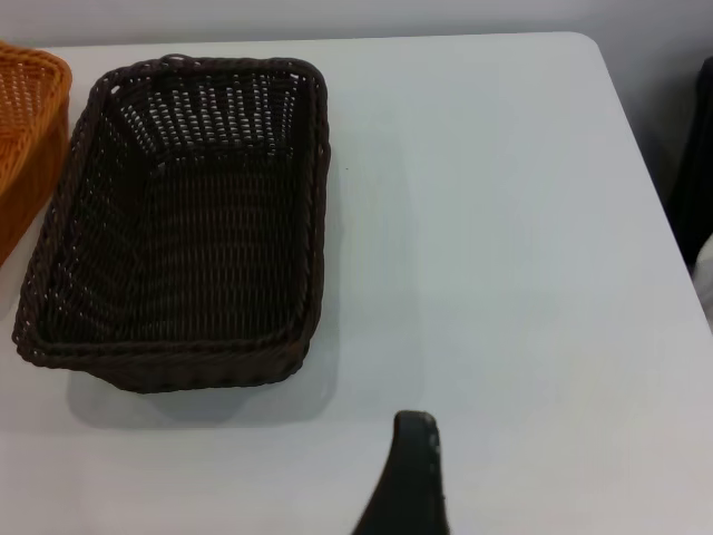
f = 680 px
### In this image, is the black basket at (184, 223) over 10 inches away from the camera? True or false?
true

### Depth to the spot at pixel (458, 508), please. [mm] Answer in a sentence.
The spot at pixel (458, 508) sits 446 millimeters from the camera.

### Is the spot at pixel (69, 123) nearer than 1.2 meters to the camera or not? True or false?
true

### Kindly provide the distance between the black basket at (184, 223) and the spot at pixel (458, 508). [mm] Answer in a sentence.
The vector from the black basket at (184, 223) to the spot at pixel (458, 508) has a length of 320 millimeters.

